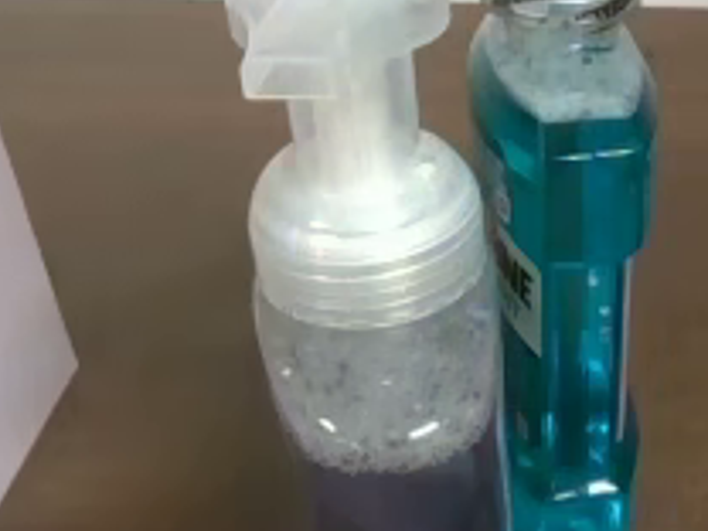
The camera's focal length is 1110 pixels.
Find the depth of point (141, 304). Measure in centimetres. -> Estimated at 40 cm.
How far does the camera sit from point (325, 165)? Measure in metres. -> The camera is 0.19 m from point (325, 165).
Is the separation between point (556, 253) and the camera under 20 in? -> yes
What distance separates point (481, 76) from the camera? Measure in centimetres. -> About 23 cm from the camera.
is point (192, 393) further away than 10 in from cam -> yes
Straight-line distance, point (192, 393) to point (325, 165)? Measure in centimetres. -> Estimated: 19 cm.
